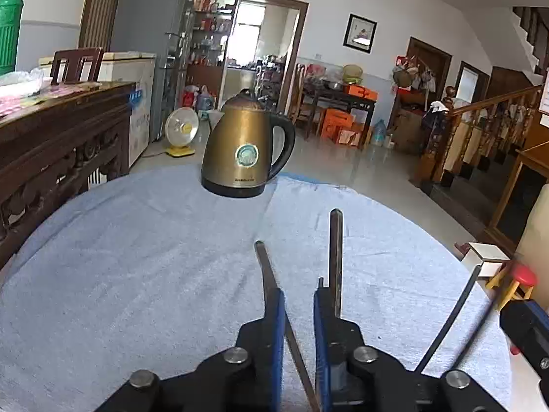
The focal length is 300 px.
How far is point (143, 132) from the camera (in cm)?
226.9
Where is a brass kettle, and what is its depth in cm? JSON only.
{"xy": [237, 160], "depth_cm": 62.6}
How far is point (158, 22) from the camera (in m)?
2.134
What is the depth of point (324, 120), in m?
4.238
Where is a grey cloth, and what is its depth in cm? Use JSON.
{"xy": [144, 273], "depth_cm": 39.0}
